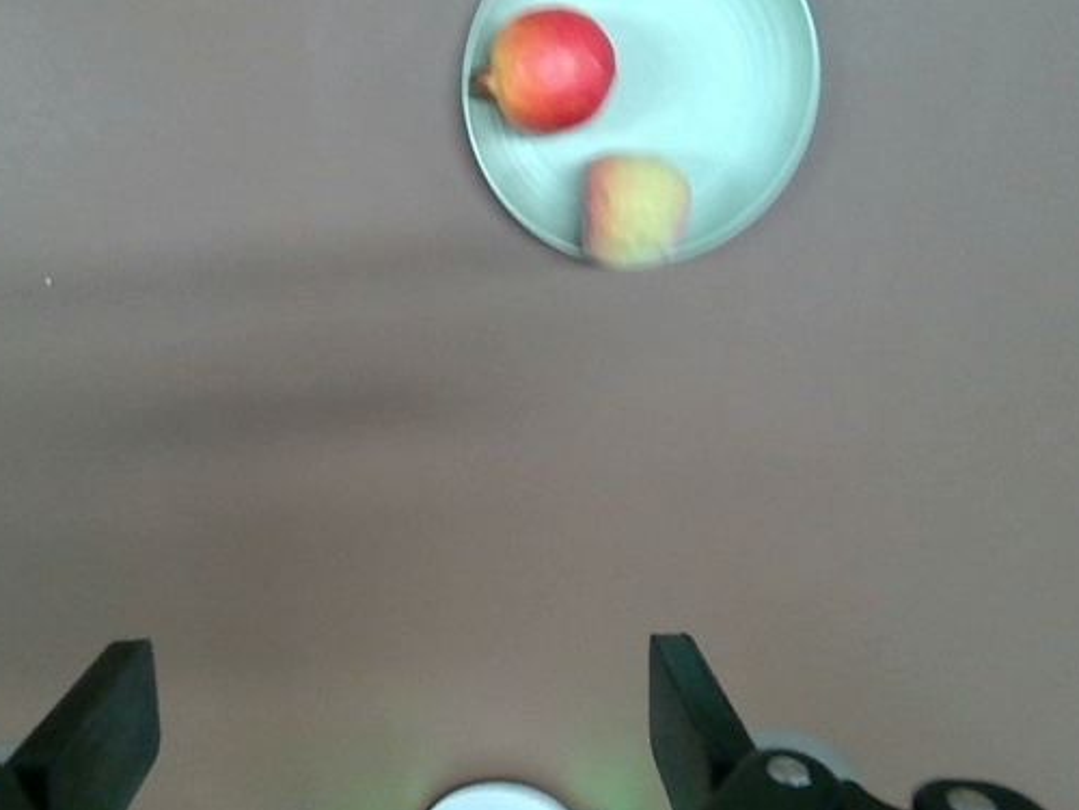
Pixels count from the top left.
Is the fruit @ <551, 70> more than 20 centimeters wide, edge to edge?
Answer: No.
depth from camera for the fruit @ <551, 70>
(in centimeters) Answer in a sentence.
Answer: The fruit @ <551, 70> lies at roughly 47.9 centimeters from the camera.
